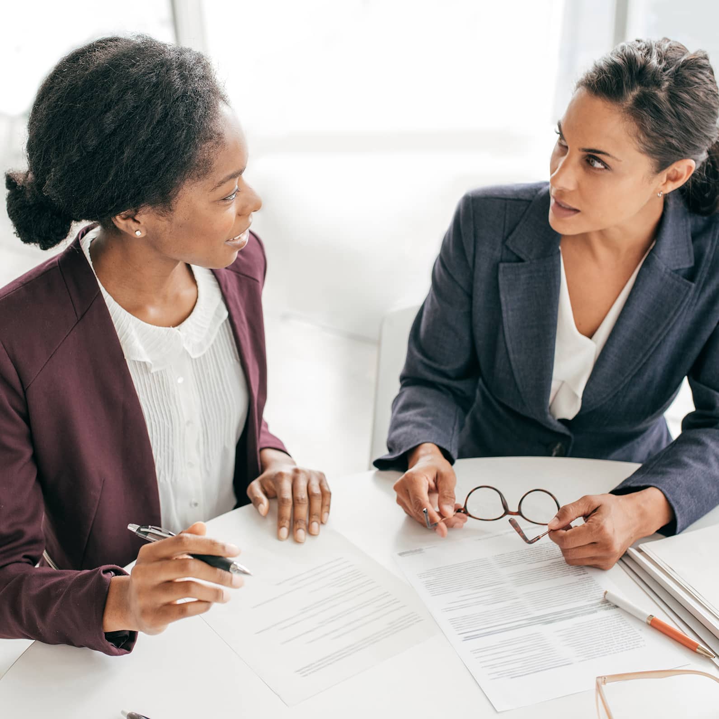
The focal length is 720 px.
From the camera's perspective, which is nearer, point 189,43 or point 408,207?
point 408,207

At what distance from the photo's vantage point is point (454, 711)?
2.51 feet

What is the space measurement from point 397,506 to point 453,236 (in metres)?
0.60

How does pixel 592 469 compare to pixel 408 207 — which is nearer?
pixel 592 469

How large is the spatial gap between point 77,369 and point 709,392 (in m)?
1.07

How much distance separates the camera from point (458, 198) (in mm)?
2709

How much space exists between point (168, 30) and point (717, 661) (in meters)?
3.66

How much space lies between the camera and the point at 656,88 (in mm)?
1181

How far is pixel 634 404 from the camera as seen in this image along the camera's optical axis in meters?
1.42

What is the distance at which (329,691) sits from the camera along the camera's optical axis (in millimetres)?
785

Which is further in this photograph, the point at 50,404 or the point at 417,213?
the point at 417,213

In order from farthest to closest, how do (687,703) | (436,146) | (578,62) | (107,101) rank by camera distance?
1. (436,146)
2. (578,62)
3. (107,101)
4. (687,703)

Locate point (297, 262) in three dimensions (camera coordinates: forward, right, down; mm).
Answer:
(3256, -281, -438)

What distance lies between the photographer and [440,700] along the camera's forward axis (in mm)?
776

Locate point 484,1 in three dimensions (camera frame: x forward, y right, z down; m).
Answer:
(2.57, 0.44, -1.27)

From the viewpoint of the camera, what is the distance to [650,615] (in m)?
0.87

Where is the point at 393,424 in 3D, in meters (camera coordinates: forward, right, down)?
(1.34, 0.06, 0.12)

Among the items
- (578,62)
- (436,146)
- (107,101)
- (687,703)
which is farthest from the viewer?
(436,146)

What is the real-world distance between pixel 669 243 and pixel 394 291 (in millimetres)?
1694

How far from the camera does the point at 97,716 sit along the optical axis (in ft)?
2.45

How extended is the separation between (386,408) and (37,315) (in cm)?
94

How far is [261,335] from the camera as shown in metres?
1.35

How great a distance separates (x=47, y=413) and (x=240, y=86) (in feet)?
9.19
